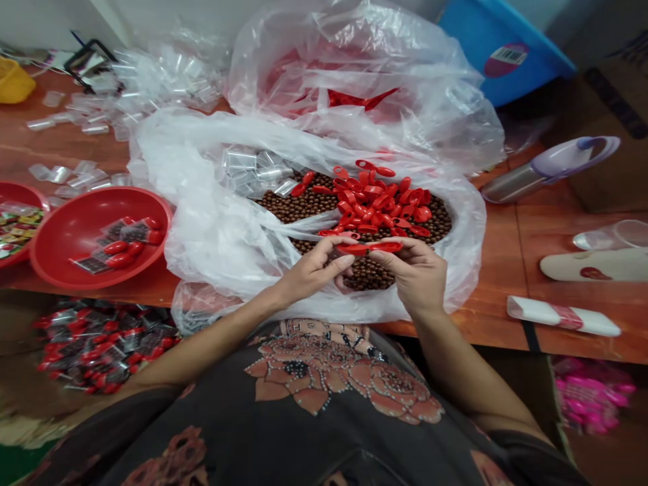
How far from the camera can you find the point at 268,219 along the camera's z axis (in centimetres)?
38.3

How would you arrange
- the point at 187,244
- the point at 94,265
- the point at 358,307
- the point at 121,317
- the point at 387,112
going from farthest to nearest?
the point at 121,317 → the point at 387,112 → the point at 94,265 → the point at 358,307 → the point at 187,244

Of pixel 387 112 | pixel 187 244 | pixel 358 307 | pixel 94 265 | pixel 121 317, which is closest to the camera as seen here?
pixel 187 244

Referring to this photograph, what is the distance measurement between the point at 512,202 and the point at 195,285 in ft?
2.29

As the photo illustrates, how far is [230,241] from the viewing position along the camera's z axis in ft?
1.10

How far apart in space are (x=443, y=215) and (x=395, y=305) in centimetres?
25.7

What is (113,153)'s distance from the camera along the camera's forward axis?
0.49 metres

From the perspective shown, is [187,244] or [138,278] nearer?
[187,244]

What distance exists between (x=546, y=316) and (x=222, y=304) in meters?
0.56

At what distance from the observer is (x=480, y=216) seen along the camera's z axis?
1.233 feet

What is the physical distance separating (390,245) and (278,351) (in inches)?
7.86

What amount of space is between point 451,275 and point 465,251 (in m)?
0.06

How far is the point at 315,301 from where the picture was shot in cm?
34.4

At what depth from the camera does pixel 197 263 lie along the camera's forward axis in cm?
29.2

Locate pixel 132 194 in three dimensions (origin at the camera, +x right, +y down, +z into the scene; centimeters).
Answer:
(-36.9, -12.2, 37.7)

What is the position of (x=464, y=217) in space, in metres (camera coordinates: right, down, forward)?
(0.244, -0.058, 0.394)

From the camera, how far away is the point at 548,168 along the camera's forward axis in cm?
37.9

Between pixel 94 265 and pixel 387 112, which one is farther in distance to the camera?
pixel 387 112

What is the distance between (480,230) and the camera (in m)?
0.38

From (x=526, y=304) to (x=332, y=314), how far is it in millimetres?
354

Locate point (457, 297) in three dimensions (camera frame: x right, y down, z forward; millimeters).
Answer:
(229, 125, 387)

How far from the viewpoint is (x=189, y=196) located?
0.926 feet

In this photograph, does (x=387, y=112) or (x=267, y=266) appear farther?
(x=387, y=112)
